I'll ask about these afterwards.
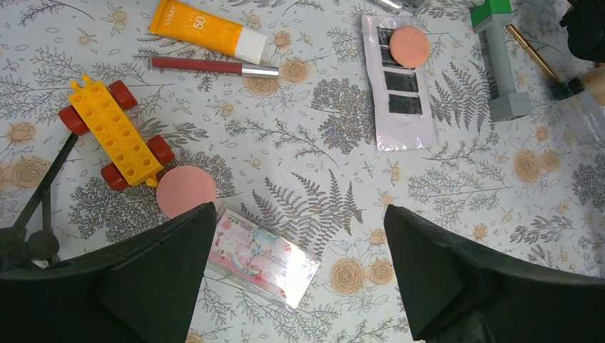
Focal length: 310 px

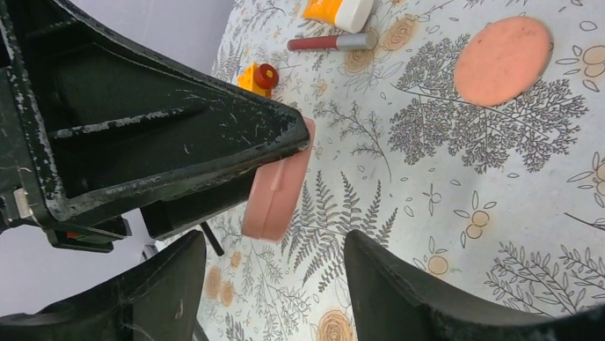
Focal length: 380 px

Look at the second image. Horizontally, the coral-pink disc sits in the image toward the right.
